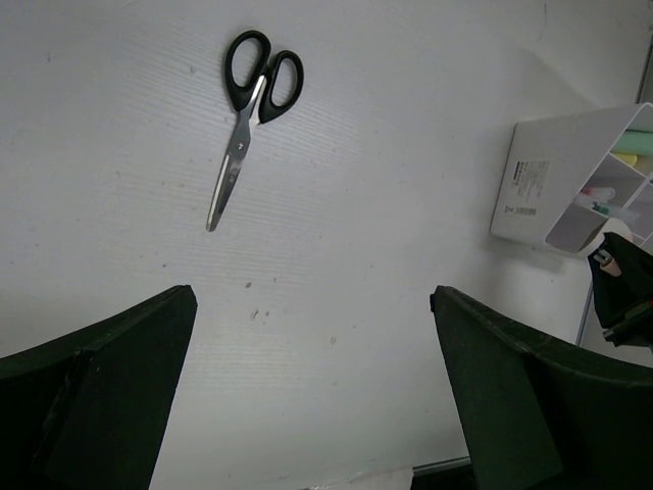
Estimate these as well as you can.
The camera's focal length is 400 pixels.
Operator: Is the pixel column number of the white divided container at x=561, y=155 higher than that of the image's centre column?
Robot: yes
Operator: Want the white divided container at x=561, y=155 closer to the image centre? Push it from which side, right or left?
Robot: right
